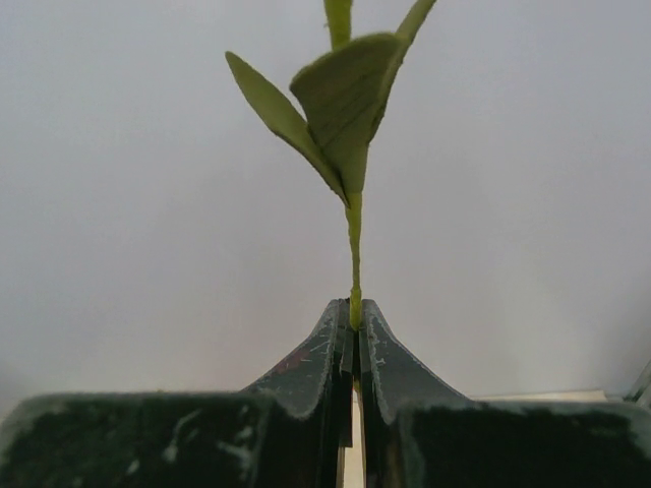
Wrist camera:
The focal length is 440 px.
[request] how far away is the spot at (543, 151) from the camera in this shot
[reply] About 378 mm.
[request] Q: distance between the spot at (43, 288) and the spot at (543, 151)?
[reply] About 550 mm, straight-line.
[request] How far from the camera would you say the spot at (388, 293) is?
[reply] About 504 mm from the camera.
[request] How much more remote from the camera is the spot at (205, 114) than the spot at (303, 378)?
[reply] 296 mm more distance.
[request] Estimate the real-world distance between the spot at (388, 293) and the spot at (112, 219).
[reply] It's about 298 mm.
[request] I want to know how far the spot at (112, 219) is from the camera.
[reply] I'd estimate 454 mm.
